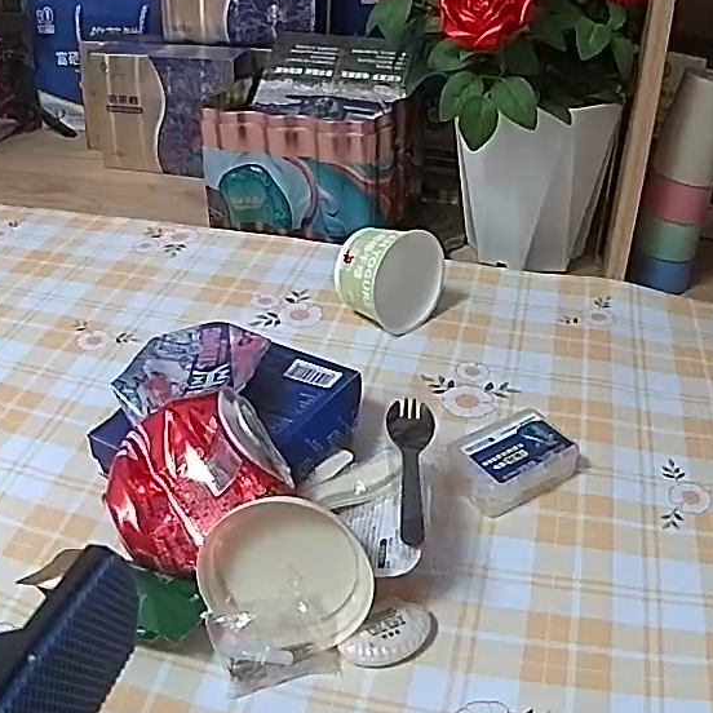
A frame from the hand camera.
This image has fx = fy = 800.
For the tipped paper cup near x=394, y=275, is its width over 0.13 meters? no
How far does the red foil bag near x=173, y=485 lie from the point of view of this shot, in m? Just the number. 0.413
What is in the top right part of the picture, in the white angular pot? A red flower with green leaves
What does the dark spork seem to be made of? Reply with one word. Plastic
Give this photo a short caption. Packaging piled on a checked tablecloth
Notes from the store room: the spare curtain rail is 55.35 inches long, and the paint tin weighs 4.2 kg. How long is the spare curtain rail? 55.35 inches
